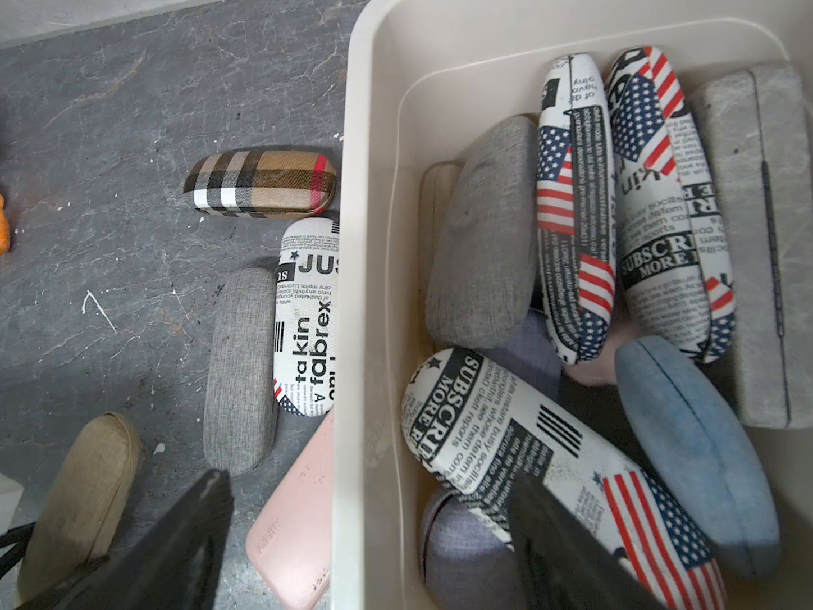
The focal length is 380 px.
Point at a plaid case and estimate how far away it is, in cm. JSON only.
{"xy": [276, 185], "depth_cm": 35.2}
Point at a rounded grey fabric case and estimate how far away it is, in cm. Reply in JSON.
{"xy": [242, 409], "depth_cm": 30.7}
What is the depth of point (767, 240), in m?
0.174
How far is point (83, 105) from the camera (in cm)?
51.0
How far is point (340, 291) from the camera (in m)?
0.160
